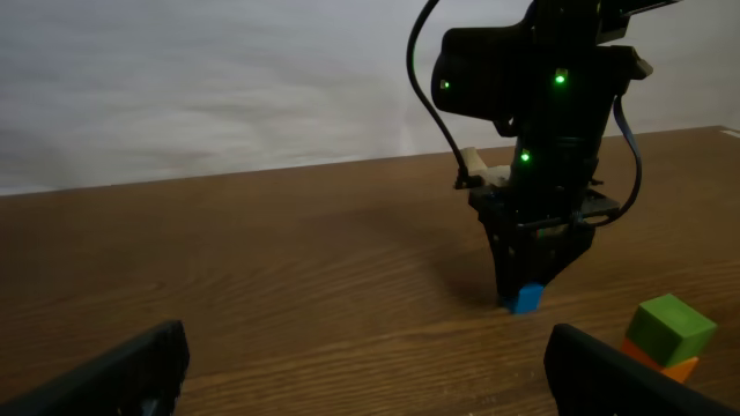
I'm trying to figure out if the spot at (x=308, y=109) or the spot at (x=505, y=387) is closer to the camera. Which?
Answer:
The spot at (x=505, y=387).
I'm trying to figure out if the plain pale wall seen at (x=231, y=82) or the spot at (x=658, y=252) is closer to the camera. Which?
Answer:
The spot at (x=658, y=252).
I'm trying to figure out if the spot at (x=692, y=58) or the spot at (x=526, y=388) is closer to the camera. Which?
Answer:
The spot at (x=526, y=388).
